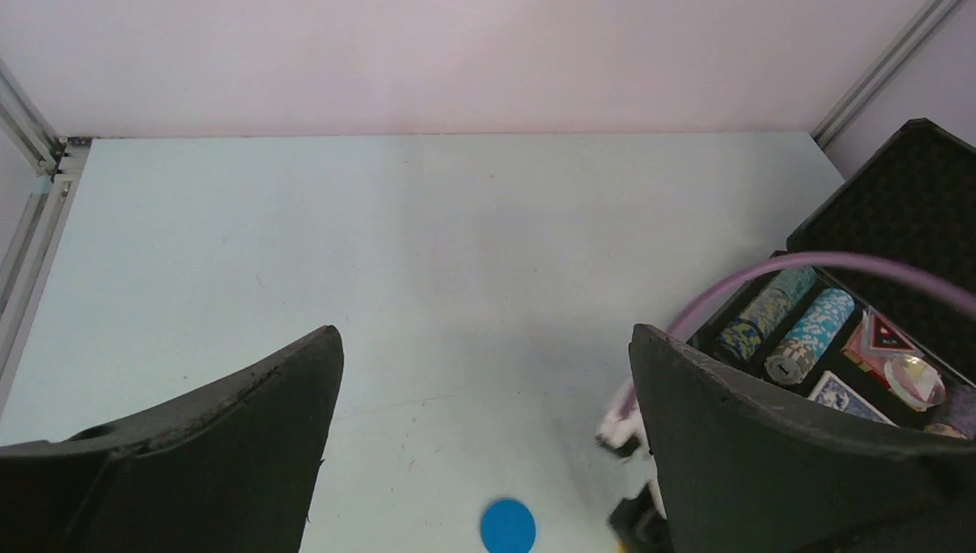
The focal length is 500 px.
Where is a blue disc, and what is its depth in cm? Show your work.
Location: (506, 519)
Opposite edges: (480, 525), (534, 525)
Apparent size = 534 - 480 = 54 px
Physical size: about 4.9 cm
Depth = focal length * physical size / apparent size = 500 * 4.9 / 54 = 45.4 cm
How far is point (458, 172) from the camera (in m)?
0.677
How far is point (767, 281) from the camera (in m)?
0.584
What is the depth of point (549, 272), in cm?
60.9
